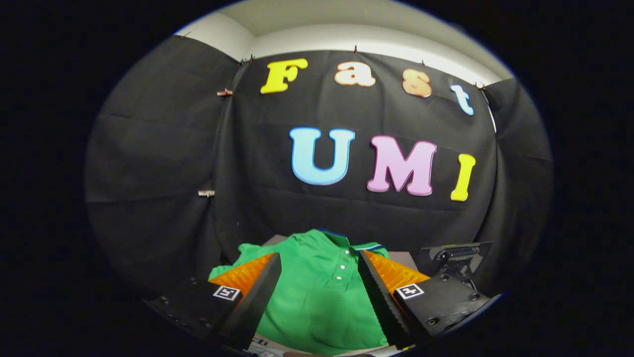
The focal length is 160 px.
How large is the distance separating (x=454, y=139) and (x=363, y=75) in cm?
72.1

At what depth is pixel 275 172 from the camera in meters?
0.879

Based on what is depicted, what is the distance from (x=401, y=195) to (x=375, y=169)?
0.693 ft

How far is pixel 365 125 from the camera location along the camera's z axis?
2.576 feet

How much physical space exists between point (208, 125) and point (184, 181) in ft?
1.396

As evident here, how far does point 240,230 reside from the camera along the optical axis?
961mm

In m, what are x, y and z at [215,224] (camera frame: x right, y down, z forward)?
(-0.714, 0.311, 0.912)

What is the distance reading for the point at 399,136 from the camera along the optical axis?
0.762 meters

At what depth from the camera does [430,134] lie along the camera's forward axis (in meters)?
0.729

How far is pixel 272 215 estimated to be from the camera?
90.9cm

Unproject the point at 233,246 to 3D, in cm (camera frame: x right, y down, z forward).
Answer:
(-62.2, 50.5, 96.7)

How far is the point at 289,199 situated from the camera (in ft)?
2.898

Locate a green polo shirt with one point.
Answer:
(317, 287)

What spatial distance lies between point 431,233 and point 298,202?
2.715ft

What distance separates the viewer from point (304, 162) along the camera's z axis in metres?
0.850

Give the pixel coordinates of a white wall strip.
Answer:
(346, 39)
